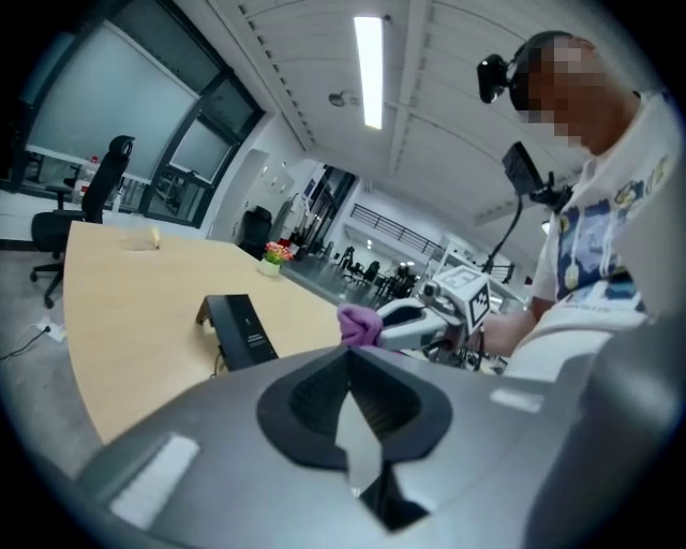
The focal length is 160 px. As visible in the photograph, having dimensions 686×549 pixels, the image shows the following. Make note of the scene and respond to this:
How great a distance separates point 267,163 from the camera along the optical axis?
6.096 feet

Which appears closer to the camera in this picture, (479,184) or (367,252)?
(479,184)

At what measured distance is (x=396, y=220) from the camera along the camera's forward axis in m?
4.585

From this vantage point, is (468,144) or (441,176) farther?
(441,176)

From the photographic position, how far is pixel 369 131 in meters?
1.981

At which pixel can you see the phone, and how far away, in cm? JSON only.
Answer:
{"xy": [241, 329], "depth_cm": 30.2}

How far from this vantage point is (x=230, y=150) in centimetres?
181.2

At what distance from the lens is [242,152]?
6.048 ft

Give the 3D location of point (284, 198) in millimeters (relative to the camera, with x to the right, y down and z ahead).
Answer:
(-1073, -1274, 2651)

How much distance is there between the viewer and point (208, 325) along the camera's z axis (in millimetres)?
318

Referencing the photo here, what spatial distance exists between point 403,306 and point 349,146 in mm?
3277

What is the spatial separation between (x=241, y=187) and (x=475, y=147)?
9.767 feet

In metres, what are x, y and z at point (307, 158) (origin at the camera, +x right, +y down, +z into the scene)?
(-0.818, -2.439, 3.058)

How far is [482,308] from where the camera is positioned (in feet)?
0.681

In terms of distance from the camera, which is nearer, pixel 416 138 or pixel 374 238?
pixel 416 138

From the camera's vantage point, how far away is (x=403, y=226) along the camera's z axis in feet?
14.965

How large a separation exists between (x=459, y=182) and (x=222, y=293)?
305.3 centimetres

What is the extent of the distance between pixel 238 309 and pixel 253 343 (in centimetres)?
8.7
